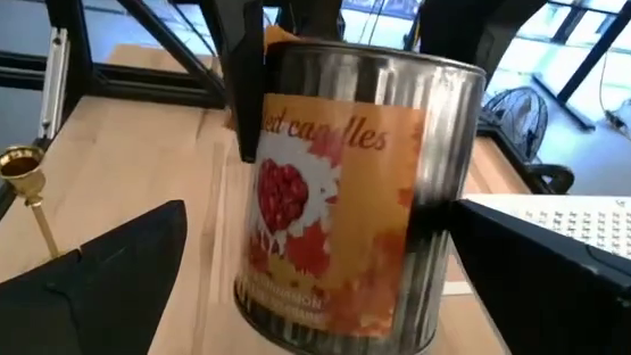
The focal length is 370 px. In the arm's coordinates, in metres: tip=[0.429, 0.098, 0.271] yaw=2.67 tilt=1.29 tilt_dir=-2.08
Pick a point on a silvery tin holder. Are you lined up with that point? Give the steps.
Silvery tin holder: at (353, 183)
Where the gripper would land if it went straight down: (327, 212)
Gap right in the picture ≈ 0.004 m
Gap up in the picture ≈ -0.002 m
Picture right, in the arm's axes = (cos(yaw), sin(yaw)) = (cos(2.67), sin(2.67)) = (-0.891, 0.454)
Picture up, in the arm's axes = (-sin(yaw), cos(yaw)) = (-0.454, -0.891)
Move = gap right · picture right + gap up · picture up = 0.004 · (-0.891, 0.454) + (-0.002) · (-0.454, -0.891) = (-0.003, 0.004) m
Target = tip + move = (0.429, 0.098) + (-0.003, 0.004) = (0.426, 0.102) m
Distance to move = √((-0.003)² + 0.004²) = 0.005 m
Lined up (within 0.02 m)? 0.005 < 0.02, so yes
